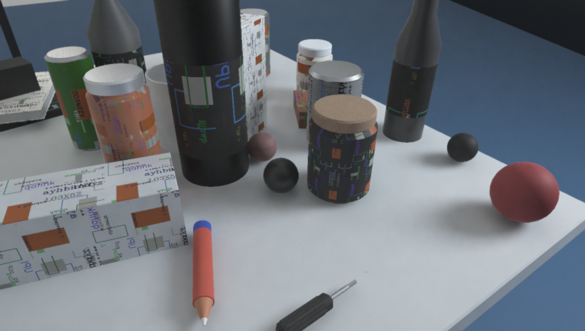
Is the jar seen at (122, 112) or pixel (207, 298) the nearer one?
Pixel (207, 298)
Looking at this photo, would you say the screwdriver seen at (310, 311) is nearer to the camera than pixel (102, 118)?
Yes
whats closer to the camera pixel (120, 258) or the ball seen at (281, 175)
Pixel (120, 258)
